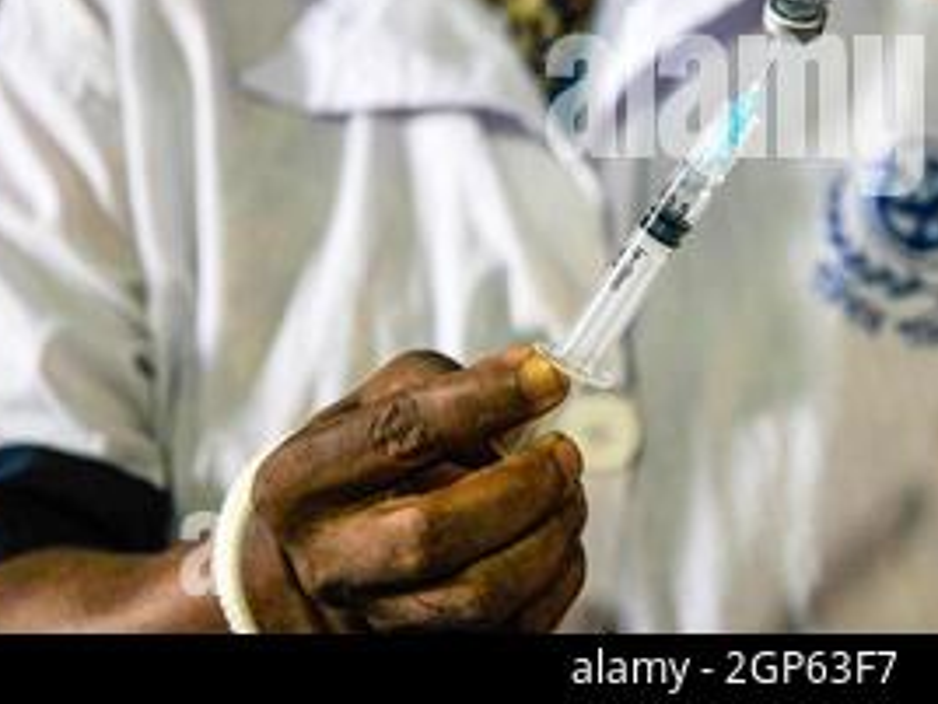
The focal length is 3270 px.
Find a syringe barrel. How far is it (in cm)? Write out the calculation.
Location: (610, 313)
Edges: (572, 376), (652, 236)
Span in pixels = √((652 − 572)² + (376 − 236)²) = 161 px
Physical span ≈ 4.1 cm
Depth = focal length × physical span ÷ span in pixels = 3270 × 4.1 ÷ 161 = 83.3 cm
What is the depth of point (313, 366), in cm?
96.4
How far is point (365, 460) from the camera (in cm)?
79.0
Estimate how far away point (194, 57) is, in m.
1.01
